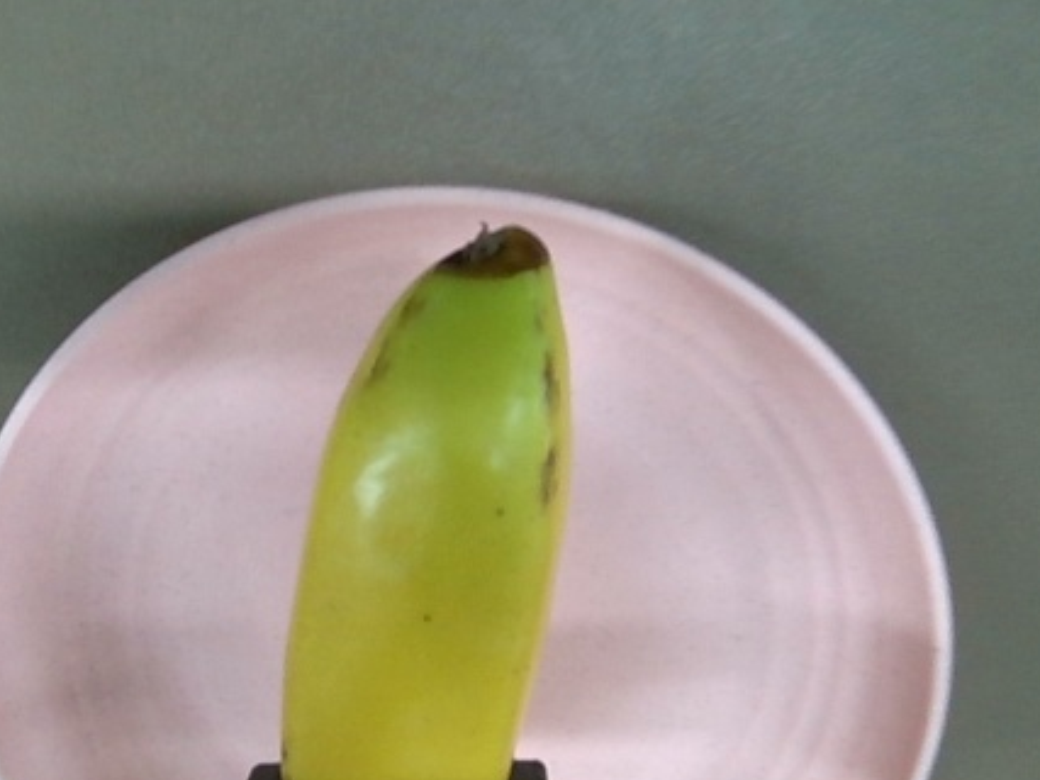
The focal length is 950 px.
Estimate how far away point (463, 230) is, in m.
0.170
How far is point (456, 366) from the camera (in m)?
0.120
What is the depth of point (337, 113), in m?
0.174
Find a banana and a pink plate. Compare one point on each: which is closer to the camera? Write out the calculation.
Banana: at (439, 503), depth: about 12.1 cm
Pink plate: at (736, 710), depth: about 20.0 cm
Depths: 12.1 < 20.0
Answer: banana
